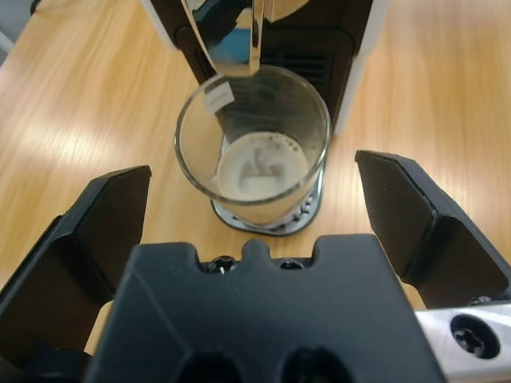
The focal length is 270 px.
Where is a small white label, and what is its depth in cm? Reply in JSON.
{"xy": [220, 96], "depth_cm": 14.1}
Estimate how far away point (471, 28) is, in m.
0.25
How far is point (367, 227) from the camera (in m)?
0.20
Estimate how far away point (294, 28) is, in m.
0.11
